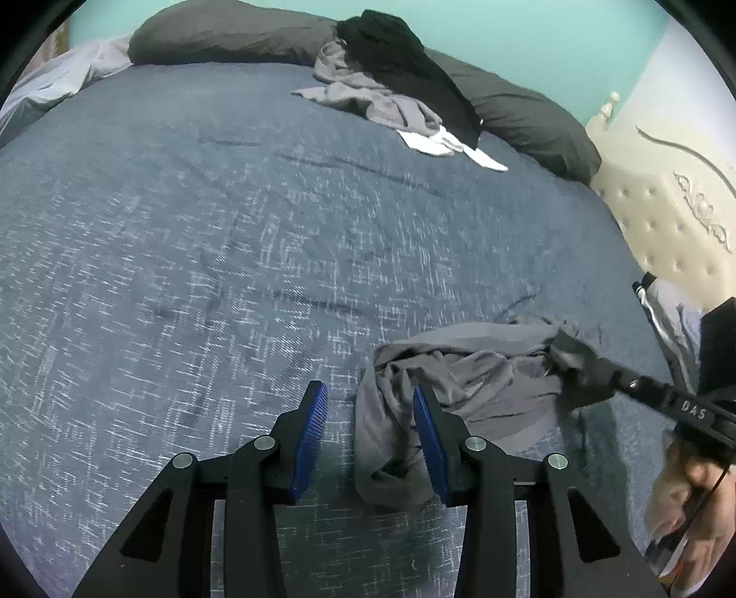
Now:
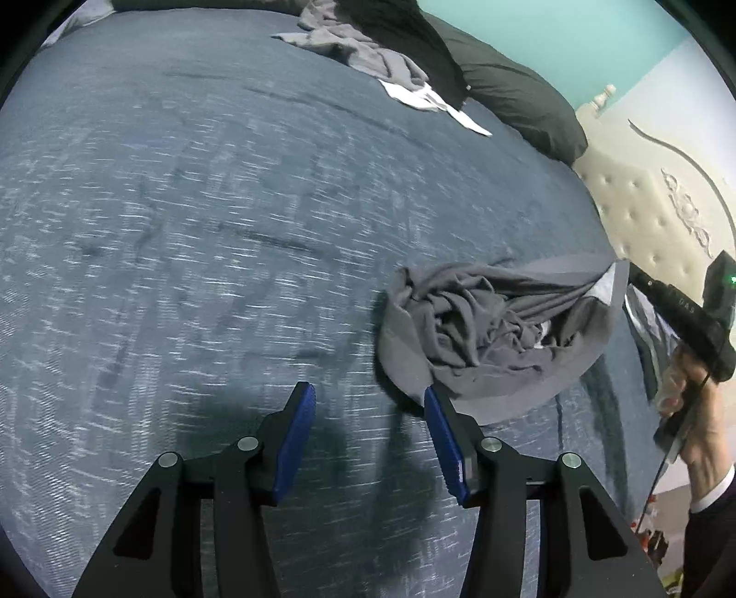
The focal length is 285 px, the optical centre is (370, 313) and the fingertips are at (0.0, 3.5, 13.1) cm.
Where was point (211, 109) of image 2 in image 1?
[250, 180]
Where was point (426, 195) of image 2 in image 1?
[449, 246]
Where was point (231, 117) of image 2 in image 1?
[270, 188]
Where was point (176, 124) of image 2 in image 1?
[221, 196]
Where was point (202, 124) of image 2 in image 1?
[245, 196]
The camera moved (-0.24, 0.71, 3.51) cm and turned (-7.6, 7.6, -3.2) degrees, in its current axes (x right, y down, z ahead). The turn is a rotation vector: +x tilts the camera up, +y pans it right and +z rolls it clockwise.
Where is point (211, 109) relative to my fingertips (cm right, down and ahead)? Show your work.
Same point in image 1: (250, 180)
Lens distortion: too large to triangulate
Depth ≈ 16.4 cm
Right of the camera ≈ -13.4 cm
Down from the camera ≈ -17.2 cm
Offset = (right, down, depth) − fingertips = (-13.4, -17.2, 16.4) − (0.0, 3.5, 13.1) = (-13.4, -20.7, 3.3) cm
Would closing now pinch that exact spot? no
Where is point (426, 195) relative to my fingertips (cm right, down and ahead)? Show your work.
Same point in image 1: (449, 246)
Lens distortion: too large to triangulate
Depth ≈ 24.7 cm
Right of the camera ≈ 5.3 cm
Down from the camera ≈ -11.1 cm
Offset = (right, down, depth) − fingertips = (5.3, -11.1, 24.7) − (0.0, 3.5, 13.1) = (5.3, -14.6, 11.6) cm
Would closing now pinch that exact spot? no
